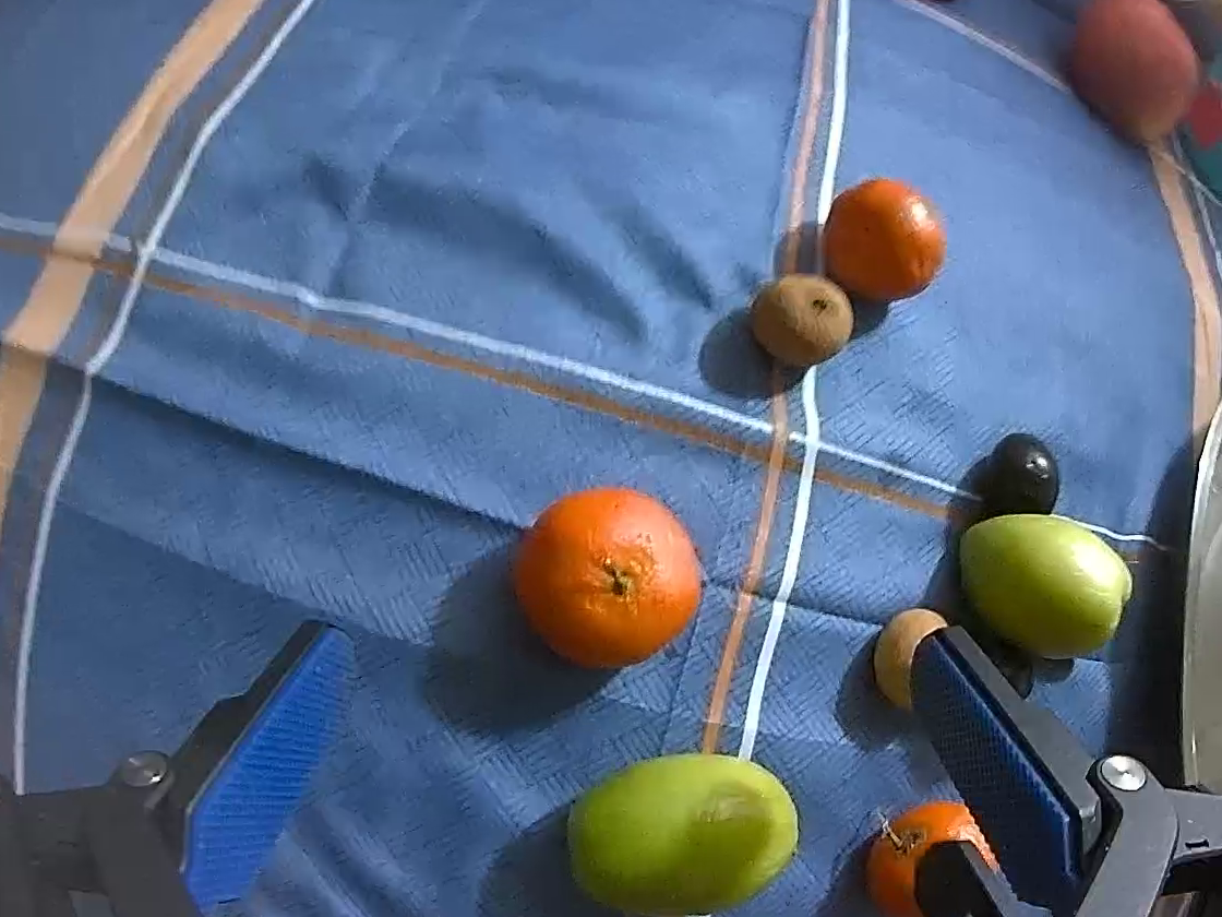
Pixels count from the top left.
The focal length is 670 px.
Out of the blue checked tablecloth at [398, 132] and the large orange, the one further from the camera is the blue checked tablecloth.
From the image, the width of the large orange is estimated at 39 mm.
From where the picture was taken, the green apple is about 118 mm away.
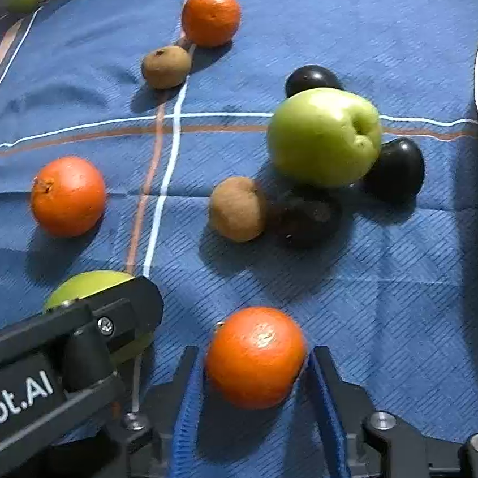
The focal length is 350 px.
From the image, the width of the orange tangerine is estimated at 31 mm.
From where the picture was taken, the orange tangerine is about 105 mm away.
